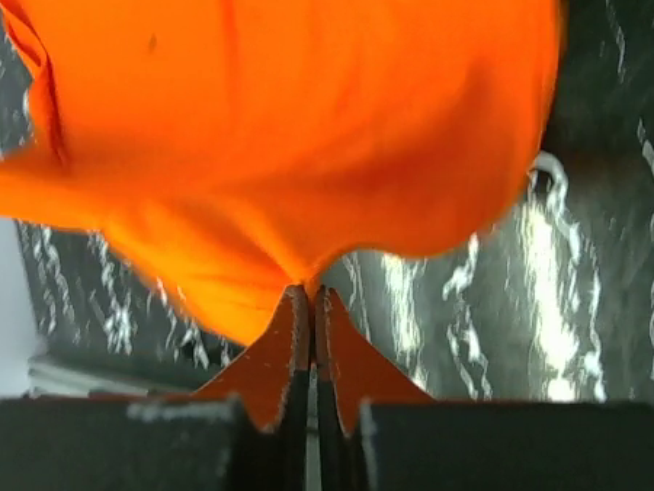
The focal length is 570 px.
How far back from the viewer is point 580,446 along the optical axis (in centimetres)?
3.3

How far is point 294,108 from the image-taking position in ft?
1.201

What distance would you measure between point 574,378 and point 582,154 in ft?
0.378

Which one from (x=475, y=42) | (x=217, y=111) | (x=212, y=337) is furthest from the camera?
(x=212, y=337)

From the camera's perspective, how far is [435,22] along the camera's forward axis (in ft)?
0.994

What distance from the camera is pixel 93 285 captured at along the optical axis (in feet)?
2.102

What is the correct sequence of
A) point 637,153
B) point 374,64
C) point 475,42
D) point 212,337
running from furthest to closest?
1. point 212,337
2. point 374,64
3. point 475,42
4. point 637,153

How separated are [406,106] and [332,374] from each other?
0.812ft

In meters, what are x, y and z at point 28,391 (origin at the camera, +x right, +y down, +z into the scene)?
(-0.442, 0.216, 0.839)

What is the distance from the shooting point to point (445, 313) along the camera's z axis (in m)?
0.340

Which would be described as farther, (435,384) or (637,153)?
(435,384)

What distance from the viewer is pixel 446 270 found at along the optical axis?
0.334m

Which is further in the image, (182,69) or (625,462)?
(182,69)

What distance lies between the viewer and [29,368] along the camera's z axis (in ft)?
2.715

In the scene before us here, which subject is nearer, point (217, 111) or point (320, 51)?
point (320, 51)

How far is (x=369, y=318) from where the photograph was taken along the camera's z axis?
0.380 meters

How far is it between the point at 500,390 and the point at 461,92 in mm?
168

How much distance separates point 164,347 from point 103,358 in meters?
0.141

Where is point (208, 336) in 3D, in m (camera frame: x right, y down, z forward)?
(-0.106, 0.081, 0.509)

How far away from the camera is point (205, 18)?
1.322 feet

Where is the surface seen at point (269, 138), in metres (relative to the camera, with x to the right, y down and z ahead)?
(-0.038, -0.070, 0.372)

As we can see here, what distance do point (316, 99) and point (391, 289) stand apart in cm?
12.9

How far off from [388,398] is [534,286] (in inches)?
9.56
